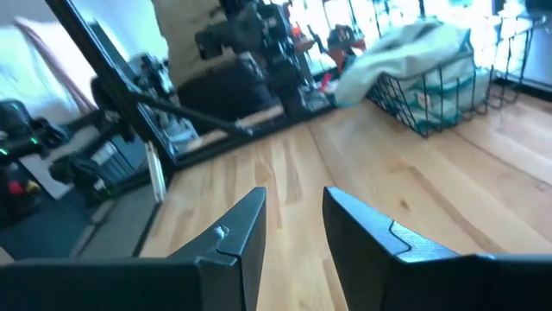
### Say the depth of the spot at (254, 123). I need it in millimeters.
775 mm

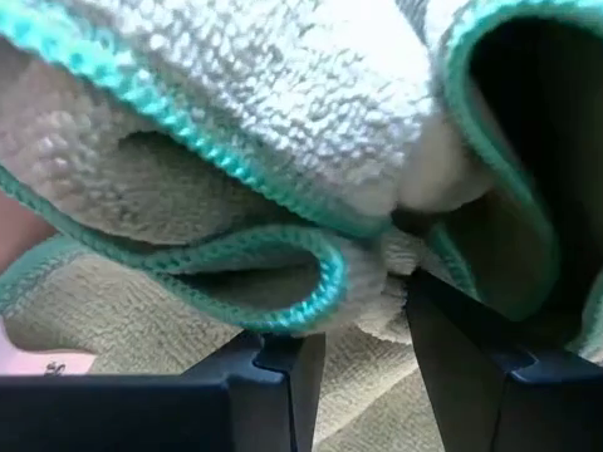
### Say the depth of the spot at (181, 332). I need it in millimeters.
131 mm

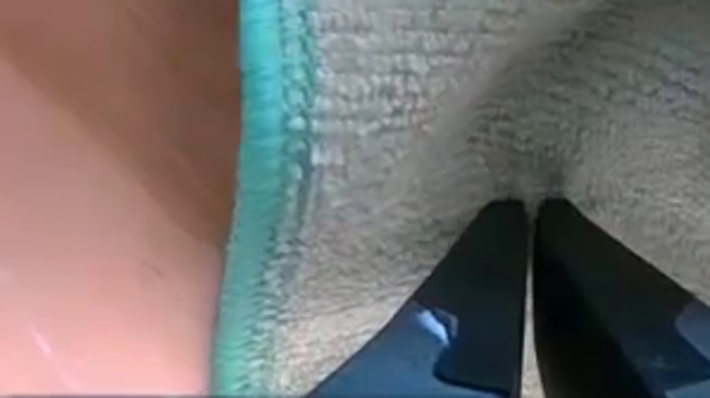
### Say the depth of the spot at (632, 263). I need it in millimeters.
81 mm

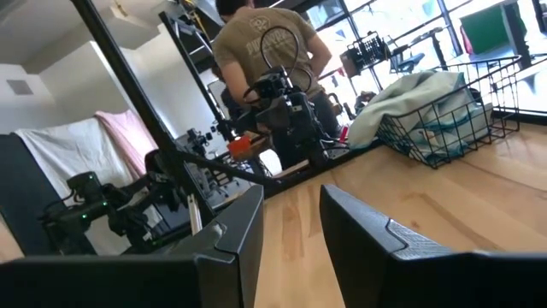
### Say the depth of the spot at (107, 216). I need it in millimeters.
824 mm

